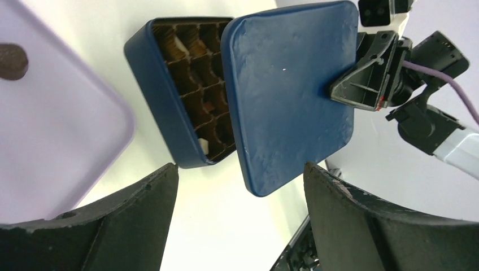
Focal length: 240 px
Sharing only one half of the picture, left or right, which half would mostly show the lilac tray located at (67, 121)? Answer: Left
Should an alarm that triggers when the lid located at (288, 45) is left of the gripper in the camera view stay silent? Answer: Yes
